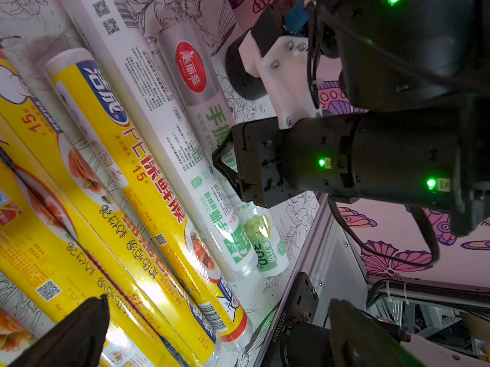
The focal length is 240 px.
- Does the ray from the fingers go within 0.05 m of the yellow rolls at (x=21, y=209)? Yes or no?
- no
